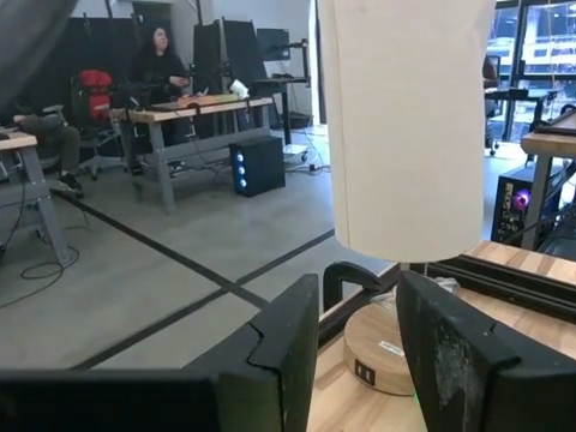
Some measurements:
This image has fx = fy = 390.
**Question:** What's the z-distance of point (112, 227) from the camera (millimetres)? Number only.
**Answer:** 3310

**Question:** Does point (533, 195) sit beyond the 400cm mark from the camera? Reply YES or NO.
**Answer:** NO.

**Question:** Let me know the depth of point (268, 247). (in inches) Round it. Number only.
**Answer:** 107

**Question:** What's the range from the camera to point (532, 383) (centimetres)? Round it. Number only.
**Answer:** 5

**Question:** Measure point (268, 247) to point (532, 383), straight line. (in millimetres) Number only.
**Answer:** 2681

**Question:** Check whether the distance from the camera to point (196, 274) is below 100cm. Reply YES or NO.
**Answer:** NO.

